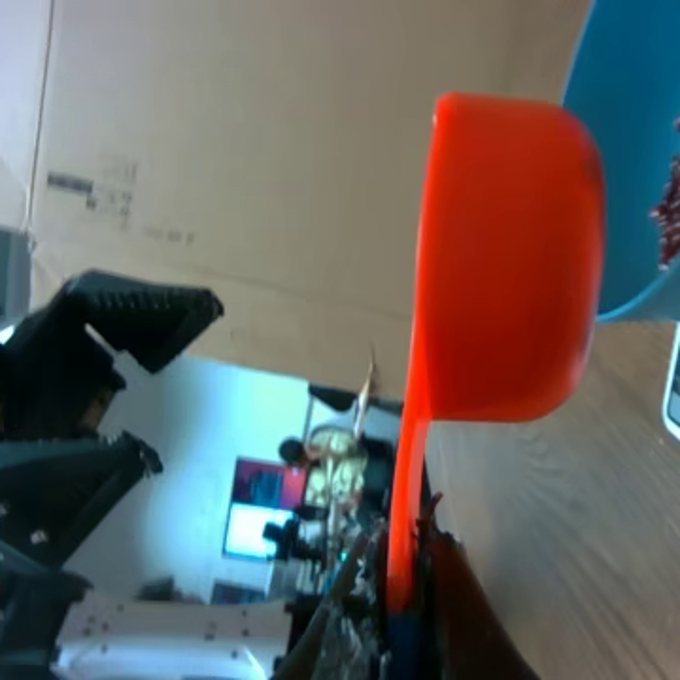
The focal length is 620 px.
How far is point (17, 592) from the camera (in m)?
0.526
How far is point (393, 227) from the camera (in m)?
1.020
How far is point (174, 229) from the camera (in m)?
1.011
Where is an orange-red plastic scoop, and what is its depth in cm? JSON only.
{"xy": [512, 195], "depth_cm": 9.5}
